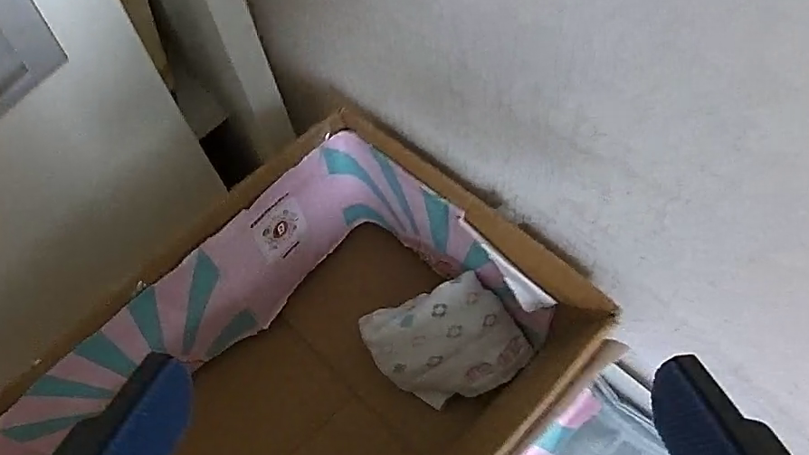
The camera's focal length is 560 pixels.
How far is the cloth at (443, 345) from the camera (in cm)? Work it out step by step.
Physical size ≈ 7.2 cm
Opposite edges: (382, 372), (509, 317)
Size in pixels = sqrt((509 - 382)^2 + (372 - 317)^2) = 138 px
Depth = focal length * physical size / size in pixels = 560 * 7.2 / 138 = 29.2 cm
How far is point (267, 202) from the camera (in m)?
0.278
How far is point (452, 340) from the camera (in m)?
0.276
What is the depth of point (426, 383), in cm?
27.9
